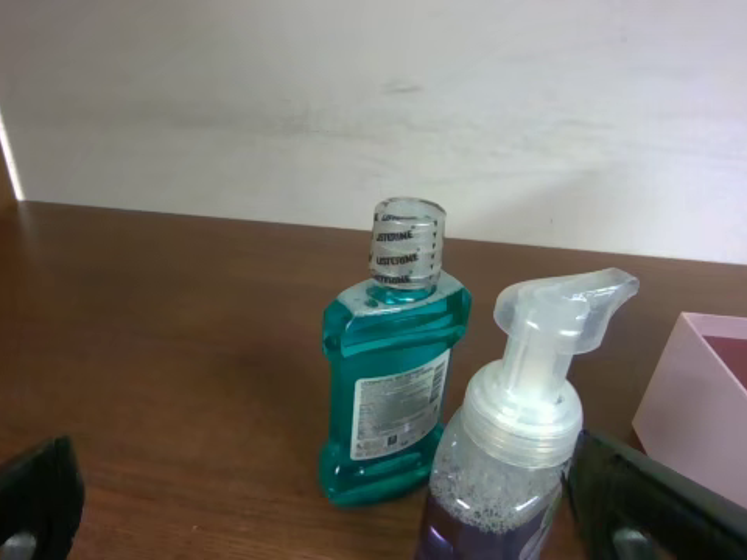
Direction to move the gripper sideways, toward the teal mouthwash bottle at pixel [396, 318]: right.
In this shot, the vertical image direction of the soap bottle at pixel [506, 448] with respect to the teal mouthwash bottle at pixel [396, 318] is down.
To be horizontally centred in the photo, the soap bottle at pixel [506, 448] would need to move left.
